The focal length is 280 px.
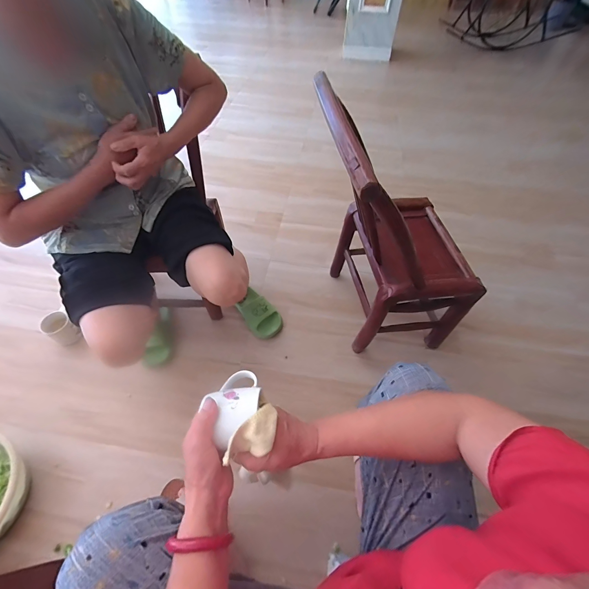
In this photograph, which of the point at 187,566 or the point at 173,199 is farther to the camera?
the point at 173,199

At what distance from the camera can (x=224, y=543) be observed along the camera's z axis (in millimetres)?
322

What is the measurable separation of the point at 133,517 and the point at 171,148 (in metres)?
0.701

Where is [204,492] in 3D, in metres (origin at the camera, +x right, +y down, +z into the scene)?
(-0.103, 0.228, 0.327)

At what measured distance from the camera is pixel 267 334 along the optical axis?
3.081 ft

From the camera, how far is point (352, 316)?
0.976 m

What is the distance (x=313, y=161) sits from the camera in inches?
63.51

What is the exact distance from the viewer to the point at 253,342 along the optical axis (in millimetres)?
934

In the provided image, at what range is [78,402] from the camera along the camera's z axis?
82.9cm

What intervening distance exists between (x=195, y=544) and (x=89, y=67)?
75.4 cm

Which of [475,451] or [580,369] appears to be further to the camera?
[580,369]

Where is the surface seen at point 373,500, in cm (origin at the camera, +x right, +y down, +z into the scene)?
(12.3, 31.9, 43.7)

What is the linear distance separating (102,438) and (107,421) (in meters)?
0.043

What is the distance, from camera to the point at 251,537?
643mm

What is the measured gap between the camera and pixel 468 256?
118.6 centimetres

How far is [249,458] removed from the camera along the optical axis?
358mm

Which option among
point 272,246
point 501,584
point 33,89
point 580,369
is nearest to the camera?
point 501,584

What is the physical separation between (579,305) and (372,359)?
32.51 inches

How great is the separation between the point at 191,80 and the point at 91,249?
1.471 ft

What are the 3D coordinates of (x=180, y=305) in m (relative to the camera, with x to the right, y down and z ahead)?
(-0.386, 0.038, 0.959)

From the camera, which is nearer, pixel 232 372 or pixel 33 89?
pixel 33 89

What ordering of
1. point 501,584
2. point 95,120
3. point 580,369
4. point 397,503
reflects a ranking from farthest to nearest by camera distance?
1. point 580,369
2. point 95,120
3. point 397,503
4. point 501,584

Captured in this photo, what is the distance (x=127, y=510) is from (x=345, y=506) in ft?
1.725
